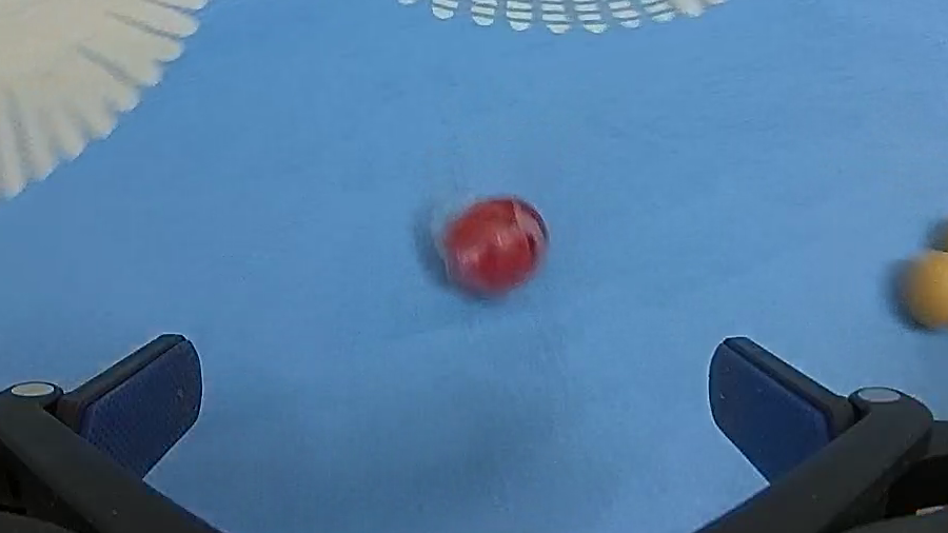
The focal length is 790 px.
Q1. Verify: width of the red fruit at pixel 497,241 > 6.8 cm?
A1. no

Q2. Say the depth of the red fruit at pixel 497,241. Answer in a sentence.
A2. The camera is separated from the red fruit at pixel 497,241 by 24.2 cm.

